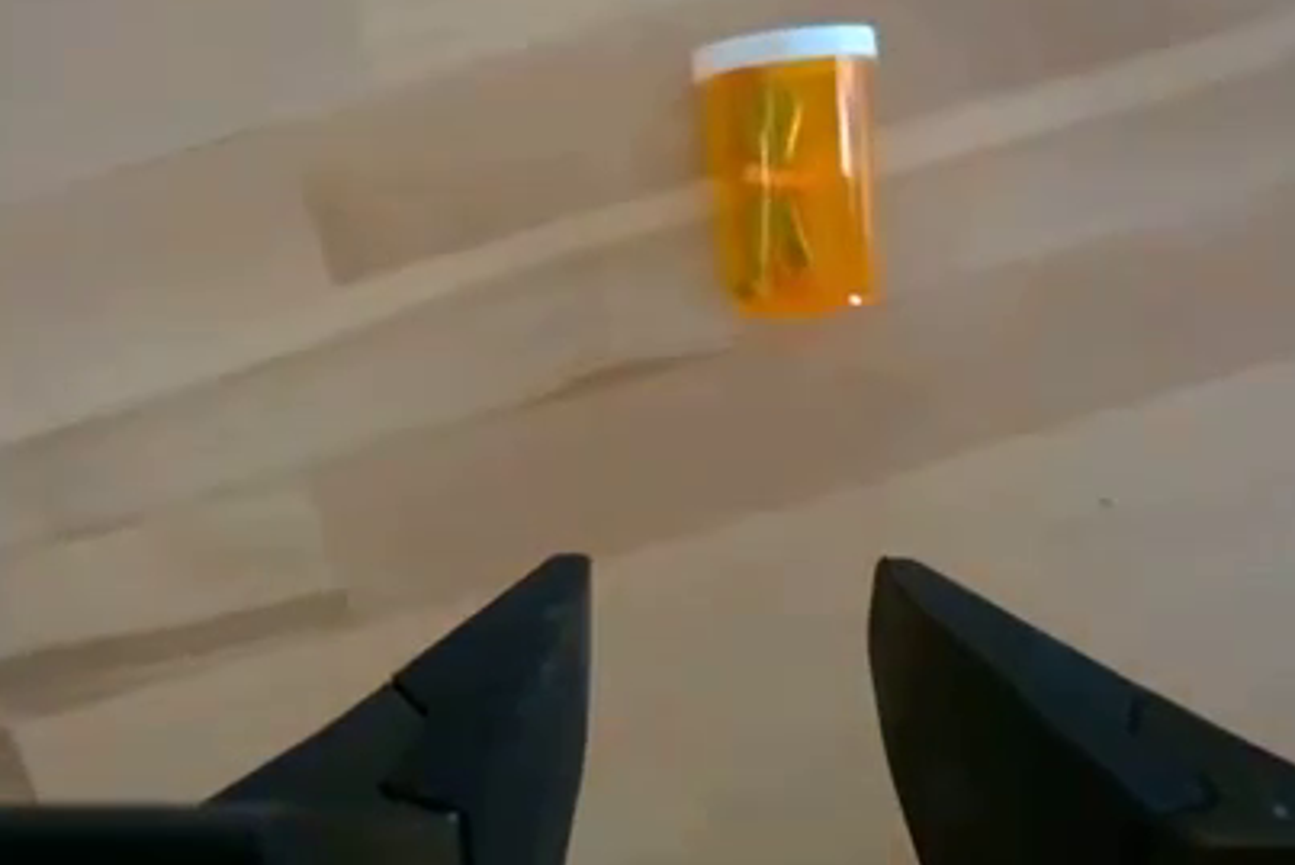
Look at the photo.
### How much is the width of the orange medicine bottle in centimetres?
4.6 centimeters

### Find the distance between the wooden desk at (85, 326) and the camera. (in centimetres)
28.9 centimeters

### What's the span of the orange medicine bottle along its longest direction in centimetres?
7.7 centimeters

